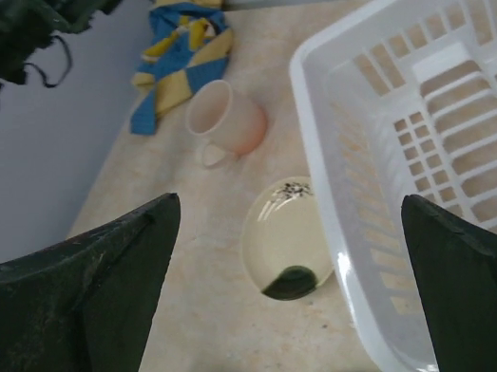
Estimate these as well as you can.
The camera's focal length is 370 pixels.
quick one: in the image, would the cup go down or up to get to the cream plate at pixel column 285, row 251?
Down

From the camera's viewpoint, is the cup to the left of the gripper?
Yes

To avoid a collision with the cream plate at pixel column 285, row 251, should the gripper sidestep left or right?
Right

